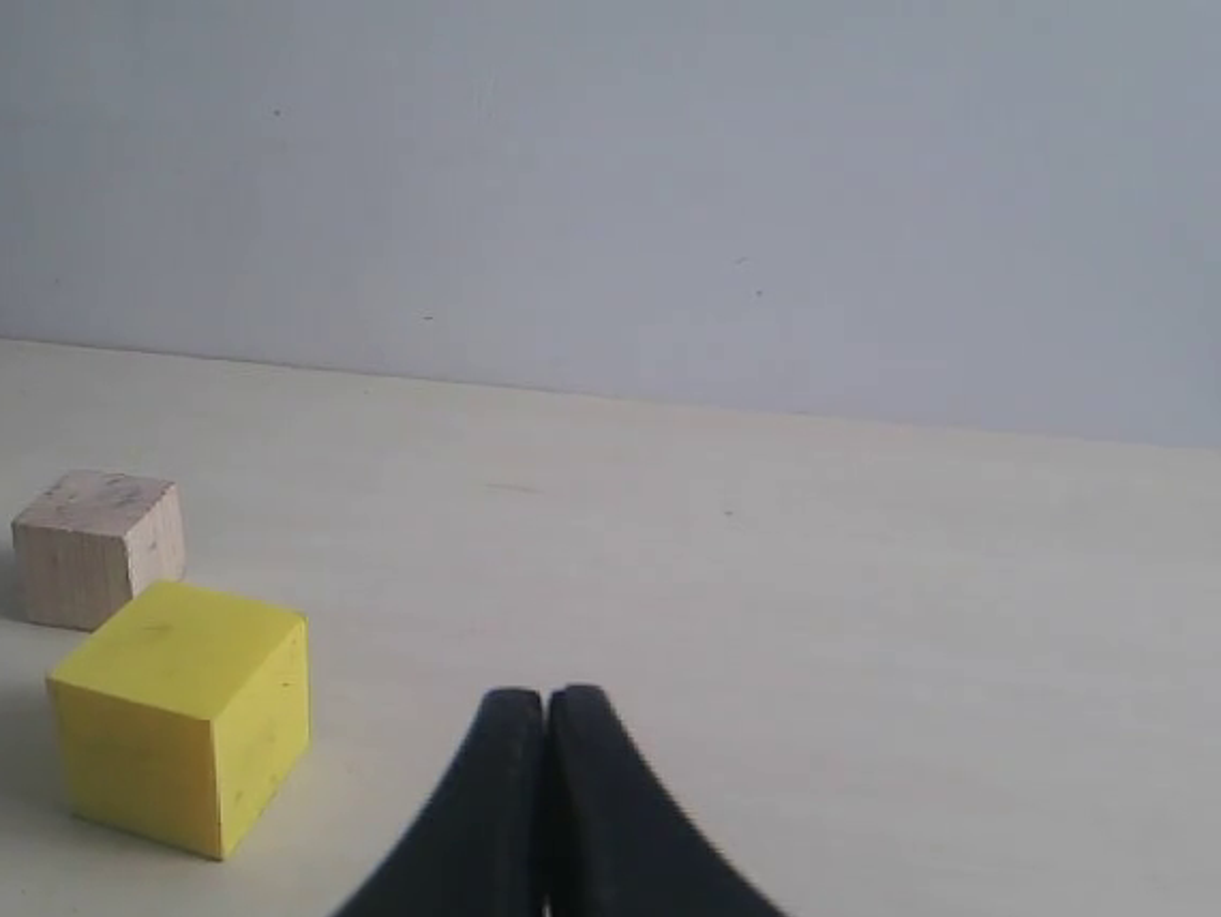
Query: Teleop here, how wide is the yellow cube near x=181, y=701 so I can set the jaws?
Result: ~92 millimeters
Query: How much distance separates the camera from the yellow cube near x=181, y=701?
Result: ~330 millimeters
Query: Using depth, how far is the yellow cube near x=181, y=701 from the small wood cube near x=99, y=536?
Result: ~127 millimeters
